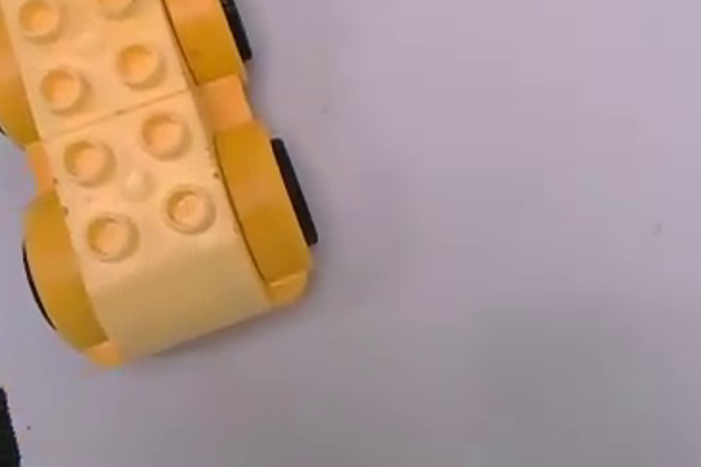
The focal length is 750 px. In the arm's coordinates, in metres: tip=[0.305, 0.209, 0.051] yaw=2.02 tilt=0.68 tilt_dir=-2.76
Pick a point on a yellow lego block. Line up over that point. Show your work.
Yellow lego block: at (169, 230)
Going straight down, the gripper lands at: (354, 372)
Error right in the picture ~ -0.038 m
Error up in the picture ~ 0.030 m
Picture right, in the arm's axes = (cos(yaw), sin(yaw)) = (cos(2.02), sin(2.02)) = (-0.434, 0.901)
Picture up, in the arm's axes = (-sin(yaw), cos(yaw)) = (-0.901, -0.434)
Move = error right * picture right + error up * picture up = -0.038 * (-0.434, 0.901) + 0.030 * (-0.901, -0.434) = (-0.011, -0.047) m
Goal = tip + move = (0.305, 0.209) + (-0.011, -0.047) = (0.294, 0.162) m
Length of the move = sqrt((-0.011)**2 + (-0.047)**2) = 0.048 m
Already lined up (within 0.02 m)? 0.048 >= 0.02, so no
